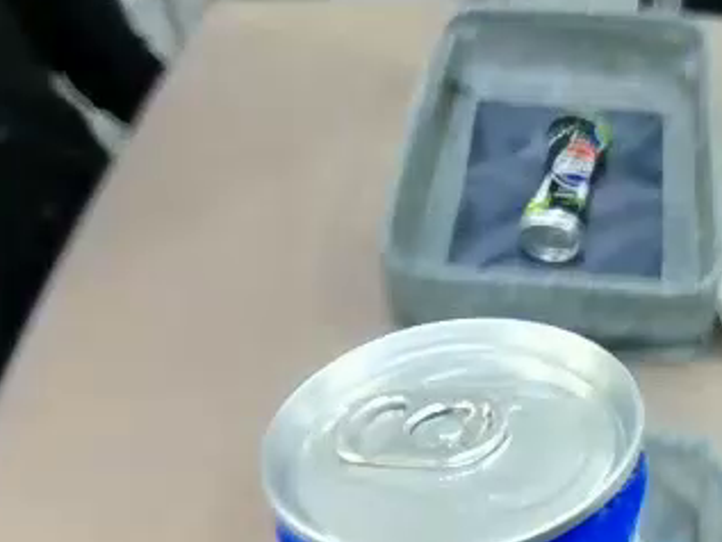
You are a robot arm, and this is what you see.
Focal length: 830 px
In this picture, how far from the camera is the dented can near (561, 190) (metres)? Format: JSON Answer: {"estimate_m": 0.580}
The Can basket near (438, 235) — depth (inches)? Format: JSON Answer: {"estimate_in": 24.5}
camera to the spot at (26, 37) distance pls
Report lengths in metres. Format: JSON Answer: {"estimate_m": 0.741}
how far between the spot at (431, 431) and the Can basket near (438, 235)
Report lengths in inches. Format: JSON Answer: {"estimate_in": 20.3}
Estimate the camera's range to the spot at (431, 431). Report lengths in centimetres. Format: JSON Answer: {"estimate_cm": 11.2}
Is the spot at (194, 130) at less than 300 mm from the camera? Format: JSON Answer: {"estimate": false}
